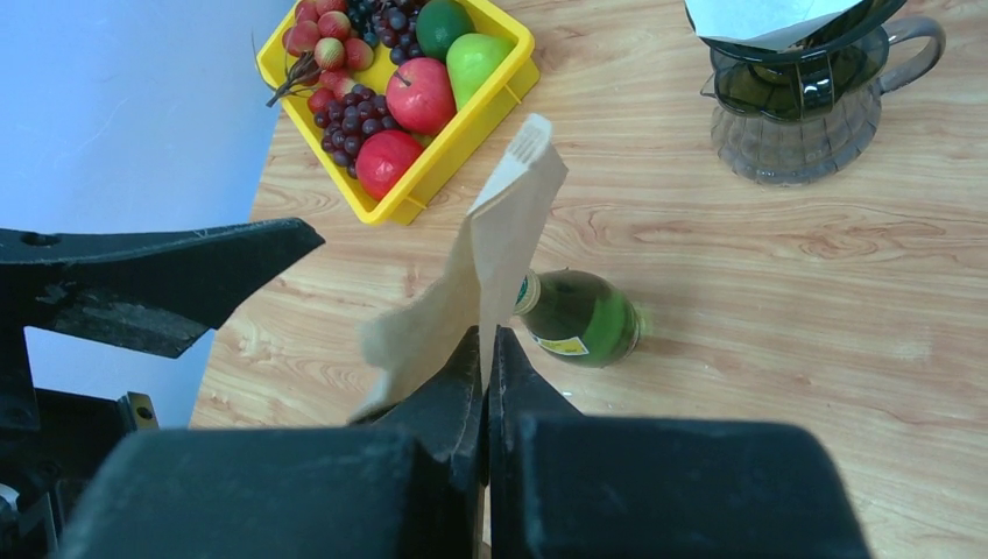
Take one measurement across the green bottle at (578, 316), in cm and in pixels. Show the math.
Actual span ≈ 5.9 cm
Endpoints: (563, 358), (593, 275)
Apparent span = √((593 - 563)² + (358 - 275)²) = 88 px
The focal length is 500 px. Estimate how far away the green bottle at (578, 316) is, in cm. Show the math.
Distance = focal length · actual span / apparent span = 500 · 5.9 / 88 = 33.5 cm
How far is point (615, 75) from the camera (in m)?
0.48
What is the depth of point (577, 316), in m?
0.31
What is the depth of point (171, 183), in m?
0.67
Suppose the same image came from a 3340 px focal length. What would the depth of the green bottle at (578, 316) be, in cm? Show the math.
Distance = focal length · actual span / apparent span = 3340 · 5.9 / 88 = 223.9 cm
